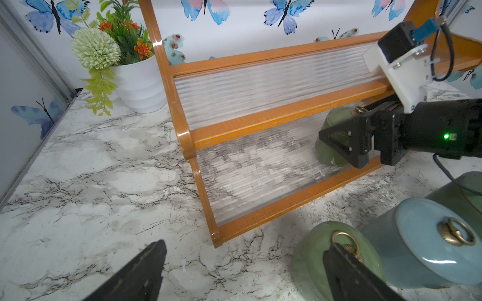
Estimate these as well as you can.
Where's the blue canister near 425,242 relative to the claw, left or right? Right.
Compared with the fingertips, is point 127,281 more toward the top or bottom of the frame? Bottom.
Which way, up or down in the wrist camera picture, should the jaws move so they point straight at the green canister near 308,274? Down.
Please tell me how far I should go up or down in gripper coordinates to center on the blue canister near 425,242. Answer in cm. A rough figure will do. Down: 6 cm.
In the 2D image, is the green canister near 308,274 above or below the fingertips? Below.
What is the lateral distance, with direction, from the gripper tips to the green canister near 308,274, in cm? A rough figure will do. Right: 6 cm.
